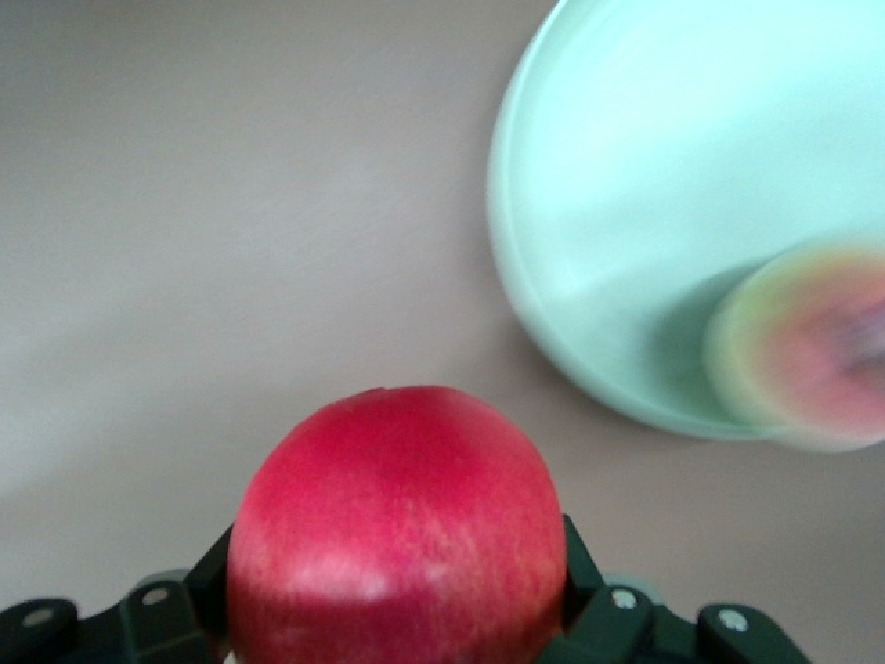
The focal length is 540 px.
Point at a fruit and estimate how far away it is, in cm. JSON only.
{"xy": [397, 538], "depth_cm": 9.9}
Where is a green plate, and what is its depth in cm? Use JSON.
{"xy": [681, 139], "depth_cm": 24.1}
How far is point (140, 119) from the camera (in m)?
0.286
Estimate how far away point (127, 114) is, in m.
0.286
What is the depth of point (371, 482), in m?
0.106
